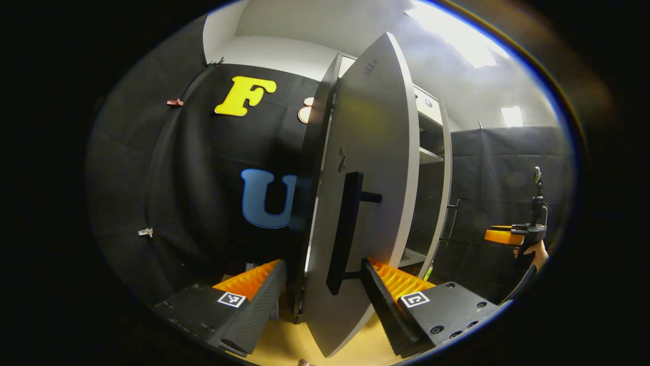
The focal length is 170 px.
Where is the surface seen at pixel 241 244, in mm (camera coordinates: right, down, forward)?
(-389, 315, 654)

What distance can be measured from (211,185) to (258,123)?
0.40 meters

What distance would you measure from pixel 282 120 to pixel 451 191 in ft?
4.62

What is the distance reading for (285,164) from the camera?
74.5 centimetres

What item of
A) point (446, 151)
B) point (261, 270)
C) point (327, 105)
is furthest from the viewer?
point (446, 151)

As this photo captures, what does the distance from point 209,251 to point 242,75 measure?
3.624 feet

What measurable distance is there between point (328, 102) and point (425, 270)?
740mm

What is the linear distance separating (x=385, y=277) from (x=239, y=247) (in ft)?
2.47

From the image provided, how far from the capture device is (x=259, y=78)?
2.289 feet

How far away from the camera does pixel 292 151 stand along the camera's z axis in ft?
2.50

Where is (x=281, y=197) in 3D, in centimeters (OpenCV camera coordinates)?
(-20.0, 6.2, 73.2)

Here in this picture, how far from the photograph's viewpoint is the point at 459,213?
3.158ft

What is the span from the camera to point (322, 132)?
1.179 feet

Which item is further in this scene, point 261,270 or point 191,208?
point 191,208

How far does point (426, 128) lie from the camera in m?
0.55

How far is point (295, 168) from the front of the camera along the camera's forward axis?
76.4 centimetres

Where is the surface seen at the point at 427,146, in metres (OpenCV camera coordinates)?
(0.453, -0.200, 0.591)

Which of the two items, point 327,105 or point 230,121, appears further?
point 230,121

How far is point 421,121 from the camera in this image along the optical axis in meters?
0.51

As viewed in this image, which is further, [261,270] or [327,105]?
[327,105]

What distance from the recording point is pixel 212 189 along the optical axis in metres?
0.60

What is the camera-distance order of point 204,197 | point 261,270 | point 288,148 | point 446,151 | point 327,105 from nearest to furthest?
point 261,270 < point 327,105 < point 446,151 < point 204,197 < point 288,148

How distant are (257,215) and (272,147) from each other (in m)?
0.36
